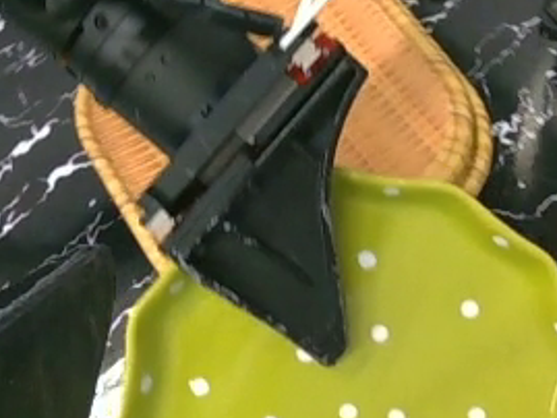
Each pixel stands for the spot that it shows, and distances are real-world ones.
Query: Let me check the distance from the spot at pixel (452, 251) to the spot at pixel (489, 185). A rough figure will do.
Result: ~6 inches
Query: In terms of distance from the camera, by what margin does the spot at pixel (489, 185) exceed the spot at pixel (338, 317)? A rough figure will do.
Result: Depth difference is 6 inches.
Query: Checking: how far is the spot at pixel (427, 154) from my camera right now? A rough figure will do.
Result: About 18 inches.
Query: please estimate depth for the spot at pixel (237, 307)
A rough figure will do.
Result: The depth is 14 inches.
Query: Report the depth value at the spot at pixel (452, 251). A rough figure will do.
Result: 13 inches or so.
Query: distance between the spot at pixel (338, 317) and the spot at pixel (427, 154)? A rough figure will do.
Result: Just about 6 inches.
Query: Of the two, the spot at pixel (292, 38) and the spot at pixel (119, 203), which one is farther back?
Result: The more distant is the spot at pixel (119, 203).
